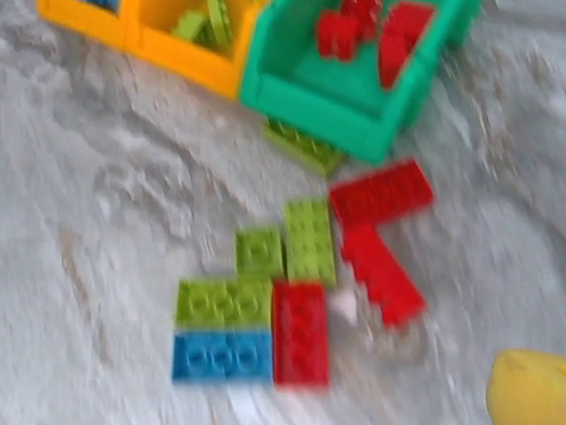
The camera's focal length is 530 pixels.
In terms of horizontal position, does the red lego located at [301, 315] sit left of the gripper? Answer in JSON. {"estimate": false}
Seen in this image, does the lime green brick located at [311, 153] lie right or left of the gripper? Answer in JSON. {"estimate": "right"}
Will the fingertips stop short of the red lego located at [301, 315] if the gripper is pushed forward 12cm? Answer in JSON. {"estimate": true}
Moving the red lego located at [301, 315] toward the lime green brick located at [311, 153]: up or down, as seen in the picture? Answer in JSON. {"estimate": "up"}
